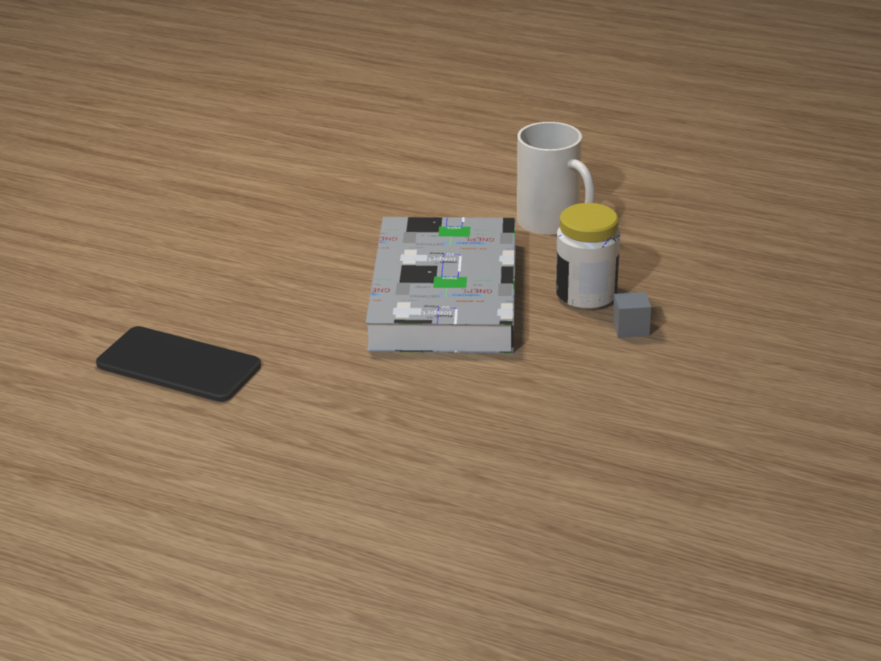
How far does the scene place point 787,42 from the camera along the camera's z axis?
86.20 inches

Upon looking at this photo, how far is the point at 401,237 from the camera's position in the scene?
1690mm

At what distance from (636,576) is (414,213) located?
644mm

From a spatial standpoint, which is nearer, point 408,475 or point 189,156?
point 408,475

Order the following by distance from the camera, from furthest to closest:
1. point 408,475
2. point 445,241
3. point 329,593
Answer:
point 445,241, point 408,475, point 329,593

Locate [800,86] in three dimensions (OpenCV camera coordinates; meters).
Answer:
(0.473, -0.321, 2.069)

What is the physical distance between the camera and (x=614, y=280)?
1.62m

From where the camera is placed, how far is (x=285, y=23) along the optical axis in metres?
2.28

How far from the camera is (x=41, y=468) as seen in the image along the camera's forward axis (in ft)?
4.67

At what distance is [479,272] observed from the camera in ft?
5.33

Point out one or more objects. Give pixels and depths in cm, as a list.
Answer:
- jar [587,255]: 158.4 cm
- book [443,286]: 160.6 cm

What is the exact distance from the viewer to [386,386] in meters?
1.52

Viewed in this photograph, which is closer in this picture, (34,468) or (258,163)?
(34,468)

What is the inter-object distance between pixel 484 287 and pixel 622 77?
0.61 meters

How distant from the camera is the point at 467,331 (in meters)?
1.55

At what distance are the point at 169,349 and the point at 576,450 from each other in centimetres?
42.5

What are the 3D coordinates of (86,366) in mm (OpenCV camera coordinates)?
(-351, 35, 1558)

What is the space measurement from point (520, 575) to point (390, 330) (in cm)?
35.1
